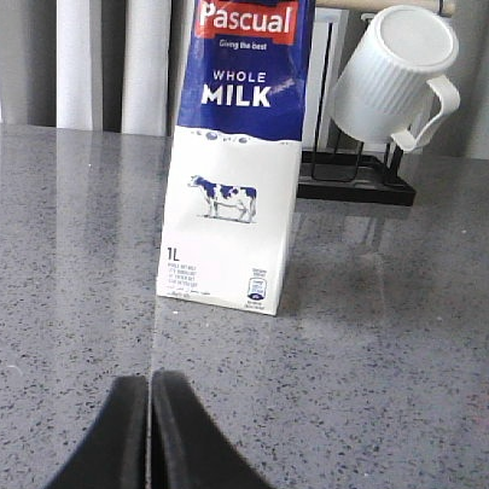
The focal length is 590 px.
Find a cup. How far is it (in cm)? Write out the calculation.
Pixel: (407, 48)
Endpoints: (354, 53), (454, 109)
Apparent size = √((454 - 354)² + (109 - 53)²) = 115 px
Physical size ≈ 9.8 cm
Distance = focal length × physical size / apparent size = 590 × 9.8 / 115 = 50.3 cm
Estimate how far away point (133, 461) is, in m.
0.082
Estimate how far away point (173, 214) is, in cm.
34.4
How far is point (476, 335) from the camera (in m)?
0.359
